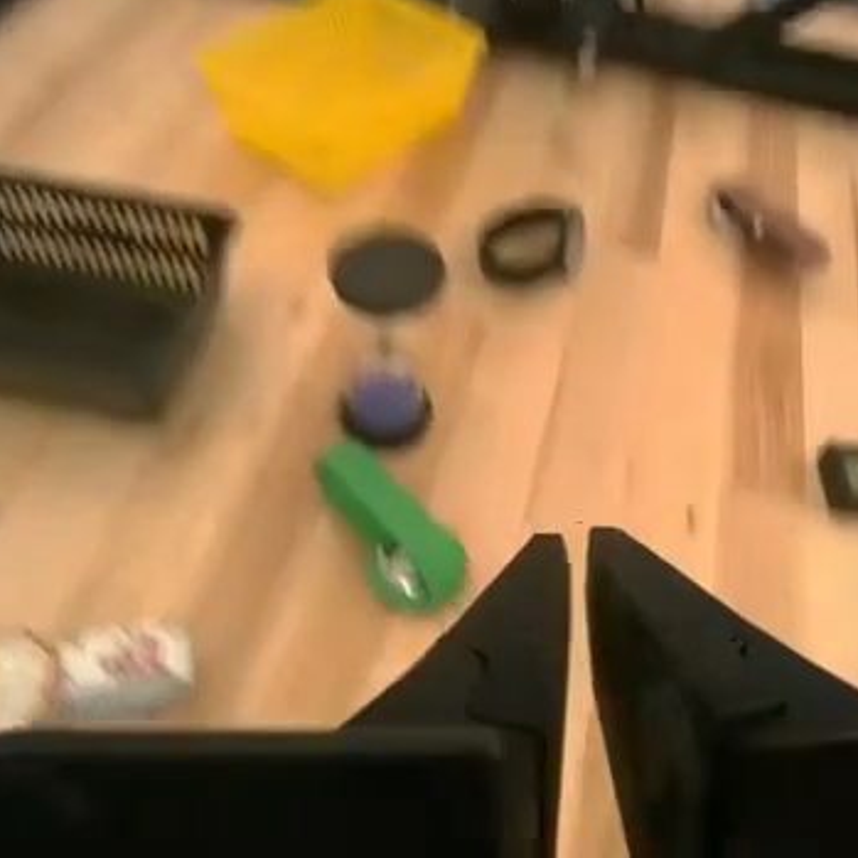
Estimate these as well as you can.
Ignoring sideways offset, the white tube near (94, 674) is ahead of the fingertips along the gripper's axis by 0.13 m.
The up/down move of the end effector in its own frame that lines it up with the white tube near (94, 674) is 0.12 m down.
Compared with the fingertips, the white tube near (94, 674) sits off to the side by 0.15 m left.
